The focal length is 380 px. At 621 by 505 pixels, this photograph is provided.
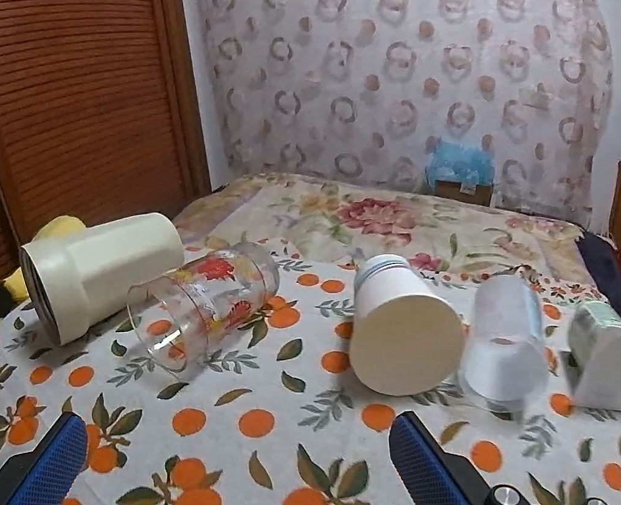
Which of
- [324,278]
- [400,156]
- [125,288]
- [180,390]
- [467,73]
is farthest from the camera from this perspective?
[400,156]

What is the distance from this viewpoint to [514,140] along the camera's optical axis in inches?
68.45

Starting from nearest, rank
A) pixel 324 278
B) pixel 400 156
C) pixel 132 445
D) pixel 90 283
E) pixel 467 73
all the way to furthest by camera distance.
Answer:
pixel 132 445
pixel 90 283
pixel 324 278
pixel 467 73
pixel 400 156

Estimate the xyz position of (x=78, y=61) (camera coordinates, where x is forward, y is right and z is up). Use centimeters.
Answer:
(78.7, -58.7, 55.7)

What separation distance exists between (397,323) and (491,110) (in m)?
1.970

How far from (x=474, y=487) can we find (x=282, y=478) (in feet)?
0.413

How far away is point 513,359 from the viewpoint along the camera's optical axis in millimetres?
232

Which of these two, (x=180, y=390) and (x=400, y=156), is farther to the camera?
(x=400, y=156)

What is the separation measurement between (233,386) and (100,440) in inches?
3.66

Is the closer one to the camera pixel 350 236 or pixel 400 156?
pixel 350 236

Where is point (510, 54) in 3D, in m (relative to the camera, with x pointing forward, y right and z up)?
(1.553, 1.081, 1.054)

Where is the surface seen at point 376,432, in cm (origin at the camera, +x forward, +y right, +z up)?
(19.4, 4.1, -9.9)

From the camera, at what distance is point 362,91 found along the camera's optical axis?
6.267 ft

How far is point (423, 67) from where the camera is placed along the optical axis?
1.761m

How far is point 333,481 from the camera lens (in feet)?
0.542

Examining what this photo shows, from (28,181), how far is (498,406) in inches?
37.89

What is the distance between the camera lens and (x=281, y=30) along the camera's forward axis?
6.096ft

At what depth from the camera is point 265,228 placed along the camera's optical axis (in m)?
1.082

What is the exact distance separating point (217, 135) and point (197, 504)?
233.2 centimetres

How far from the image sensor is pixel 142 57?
1.021 m

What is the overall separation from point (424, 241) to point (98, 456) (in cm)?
99.4

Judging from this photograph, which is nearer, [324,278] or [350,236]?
[324,278]

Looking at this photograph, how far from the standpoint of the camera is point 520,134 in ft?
5.615
